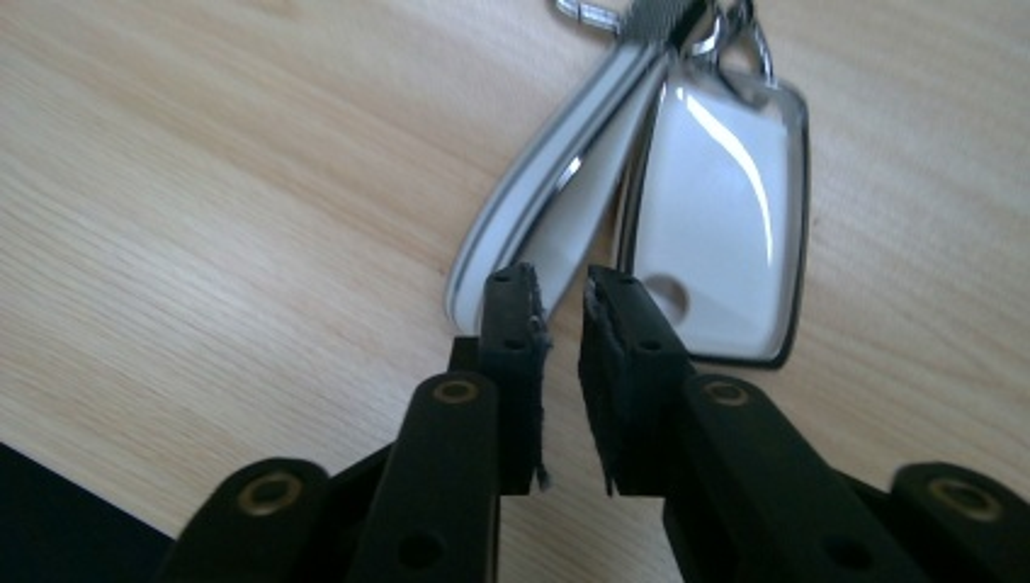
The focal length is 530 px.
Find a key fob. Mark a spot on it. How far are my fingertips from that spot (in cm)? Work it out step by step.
Where the fingertips would meet: at (555, 322), depth ~ 11.2 cm
Key fob: at (712, 214), depth ~ 12.9 cm
Forward = object depth - fingertip depth = 12.9 - 11.2 = 1.7 cm
Right of the fingertips ~ 4.0 cm
Down from the fingertips ~ -2.5 cm
Distance = sqrt(forward**2 + right**2 + down**2) = sqrt(1.7**2 + 4.0**2 + (-2.5)**2) = 5.0 cm
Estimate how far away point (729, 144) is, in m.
0.127
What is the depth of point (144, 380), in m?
0.136
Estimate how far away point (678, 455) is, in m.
0.071
